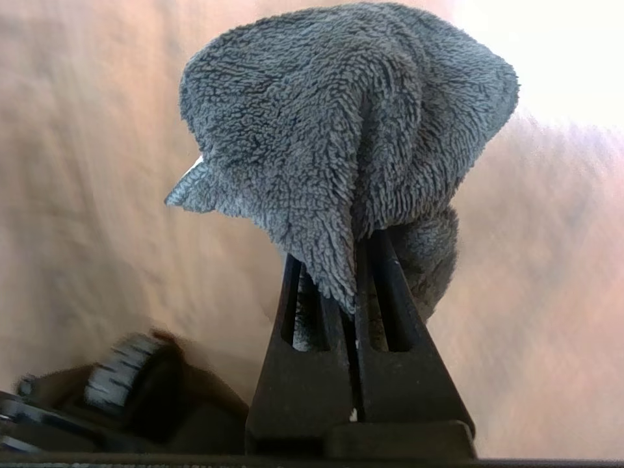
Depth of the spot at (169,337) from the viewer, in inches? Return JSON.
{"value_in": 24.2}
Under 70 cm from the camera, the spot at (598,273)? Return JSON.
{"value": true}
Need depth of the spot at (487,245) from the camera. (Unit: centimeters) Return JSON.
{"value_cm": 42.8}
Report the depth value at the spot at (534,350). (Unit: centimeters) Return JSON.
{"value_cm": 47.5}
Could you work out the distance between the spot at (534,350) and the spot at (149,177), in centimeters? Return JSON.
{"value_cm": 48.3}
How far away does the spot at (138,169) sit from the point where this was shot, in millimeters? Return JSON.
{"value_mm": 485}
